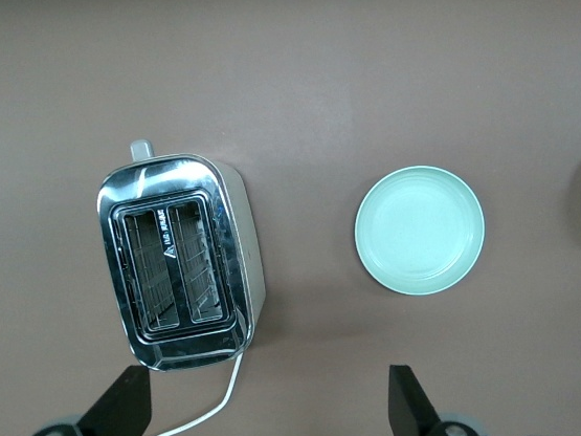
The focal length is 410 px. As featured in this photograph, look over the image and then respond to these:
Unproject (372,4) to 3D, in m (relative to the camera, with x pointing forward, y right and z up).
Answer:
(0.610, 0.124, 0.323)

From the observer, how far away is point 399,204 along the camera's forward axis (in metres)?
0.631

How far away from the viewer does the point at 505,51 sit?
61.0 cm

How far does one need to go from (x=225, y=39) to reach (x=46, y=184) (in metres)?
0.365

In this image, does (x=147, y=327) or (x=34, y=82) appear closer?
(x=147, y=327)

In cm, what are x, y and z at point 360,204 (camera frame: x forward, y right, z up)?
(63.7, 11.0, 2.0)

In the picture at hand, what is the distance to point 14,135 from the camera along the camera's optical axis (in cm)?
64.3

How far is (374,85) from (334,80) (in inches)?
2.42

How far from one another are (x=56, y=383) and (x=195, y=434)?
248 mm

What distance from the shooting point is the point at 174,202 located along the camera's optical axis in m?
0.459

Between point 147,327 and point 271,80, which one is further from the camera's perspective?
point 271,80

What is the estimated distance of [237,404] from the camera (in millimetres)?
671

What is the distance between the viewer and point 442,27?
0.610 m

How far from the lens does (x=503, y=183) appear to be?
627mm

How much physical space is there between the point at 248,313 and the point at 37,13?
56.7 cm

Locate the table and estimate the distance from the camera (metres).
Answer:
(268, 417), 0.671 metres

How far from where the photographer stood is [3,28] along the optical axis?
62.9cm
